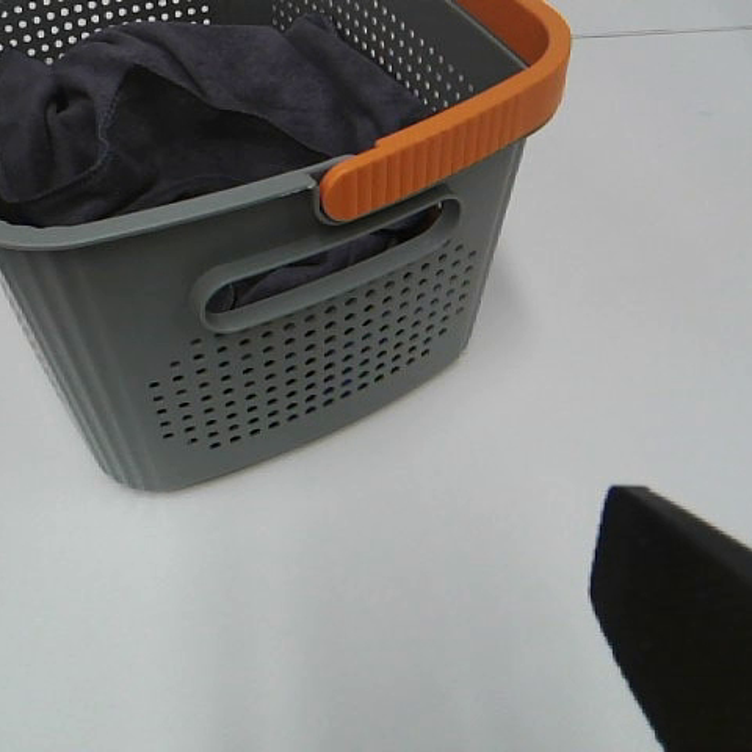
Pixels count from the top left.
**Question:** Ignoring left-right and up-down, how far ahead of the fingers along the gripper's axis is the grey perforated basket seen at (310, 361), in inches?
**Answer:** 9.1 inches

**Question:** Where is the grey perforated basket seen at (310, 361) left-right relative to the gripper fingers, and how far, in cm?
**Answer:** right 1.2 centimeters

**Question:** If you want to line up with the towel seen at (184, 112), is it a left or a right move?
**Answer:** left

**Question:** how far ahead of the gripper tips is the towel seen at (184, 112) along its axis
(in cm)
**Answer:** 34.7 centimeters

